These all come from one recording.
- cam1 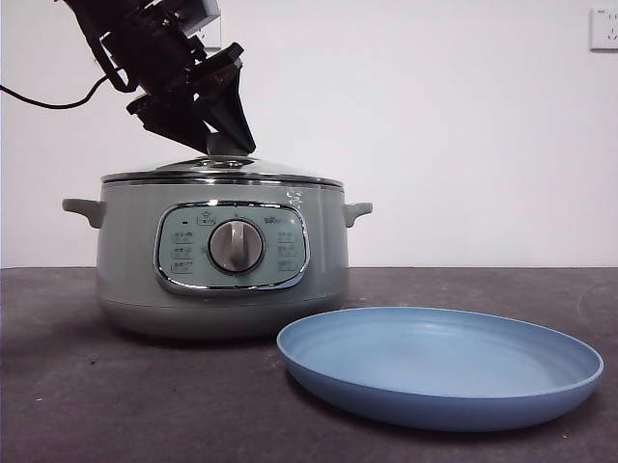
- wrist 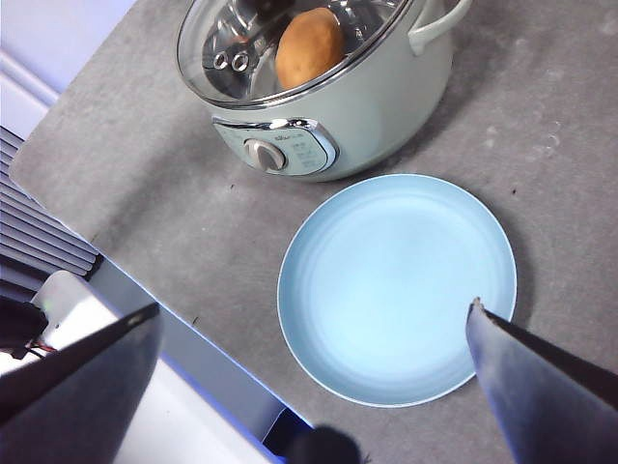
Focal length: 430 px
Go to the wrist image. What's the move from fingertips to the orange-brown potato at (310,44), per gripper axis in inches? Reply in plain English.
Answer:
That's 0.2 inches to the left, 3.4 inches up and 12.7 inches forward.
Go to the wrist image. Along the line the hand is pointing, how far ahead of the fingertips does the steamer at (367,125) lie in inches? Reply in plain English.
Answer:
10.3 inches ahead.
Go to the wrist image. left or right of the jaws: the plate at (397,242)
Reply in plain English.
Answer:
It's right for the plate at (397,242).
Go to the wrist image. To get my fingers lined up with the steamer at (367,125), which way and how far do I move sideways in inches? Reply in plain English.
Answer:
Probably 1.7 inches to the right.
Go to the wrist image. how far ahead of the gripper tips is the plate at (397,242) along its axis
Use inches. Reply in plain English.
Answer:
I'd say 9.7 inches.
